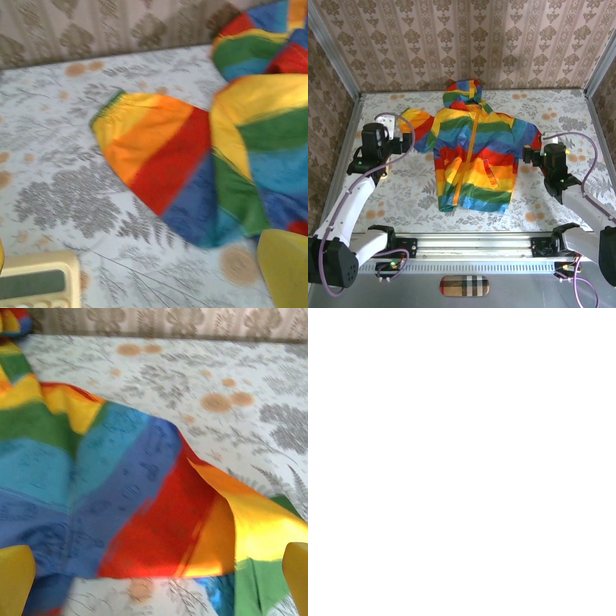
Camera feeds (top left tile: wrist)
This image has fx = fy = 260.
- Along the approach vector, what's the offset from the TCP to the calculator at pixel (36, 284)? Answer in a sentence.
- Depth-wise, along the approach, the calculator at pixel (36, 284) lies in front of the fingers by 4.2 in.
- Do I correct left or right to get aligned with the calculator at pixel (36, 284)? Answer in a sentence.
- From the hand's current position, the calculator at pixel (36, 284) is to the left.
